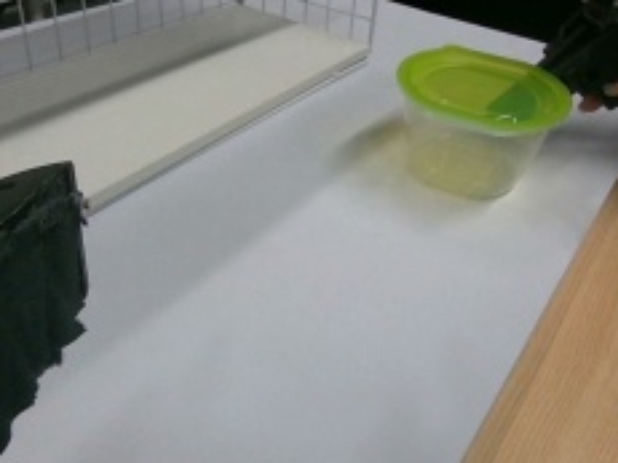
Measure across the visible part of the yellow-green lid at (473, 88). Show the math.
Actual size ≈ 9.9 cm
Edges: (400, 70), (569, 112)
Size in pixels = √((569 - 400)² + (112 - 70)²) = 174 px
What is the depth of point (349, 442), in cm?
21.7
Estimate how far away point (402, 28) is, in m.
0.604
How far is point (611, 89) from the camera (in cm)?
36.8
